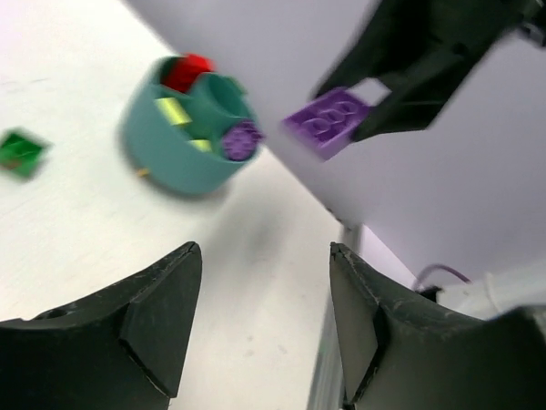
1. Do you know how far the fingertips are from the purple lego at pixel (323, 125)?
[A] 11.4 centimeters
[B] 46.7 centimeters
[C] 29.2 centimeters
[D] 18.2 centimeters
[A]
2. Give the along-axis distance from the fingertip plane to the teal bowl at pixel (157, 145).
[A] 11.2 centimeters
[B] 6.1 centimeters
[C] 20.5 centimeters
[C]
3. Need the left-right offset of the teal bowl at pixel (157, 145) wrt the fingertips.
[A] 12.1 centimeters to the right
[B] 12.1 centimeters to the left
[B]
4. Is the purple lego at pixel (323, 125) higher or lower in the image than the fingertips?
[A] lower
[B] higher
[B]
